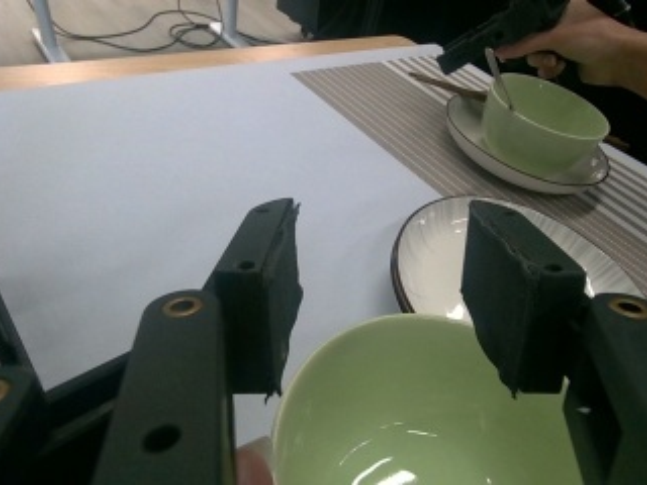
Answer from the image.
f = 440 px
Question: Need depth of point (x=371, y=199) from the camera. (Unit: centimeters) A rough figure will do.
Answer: approximately 37 cm

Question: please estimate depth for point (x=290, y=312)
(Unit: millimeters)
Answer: approximately 98 mm

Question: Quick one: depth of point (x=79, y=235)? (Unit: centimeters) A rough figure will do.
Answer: approximately 29 cm

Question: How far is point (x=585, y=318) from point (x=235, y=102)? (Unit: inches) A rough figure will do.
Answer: approximately 17 in

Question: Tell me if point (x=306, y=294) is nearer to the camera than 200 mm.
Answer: no

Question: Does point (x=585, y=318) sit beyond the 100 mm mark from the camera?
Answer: no

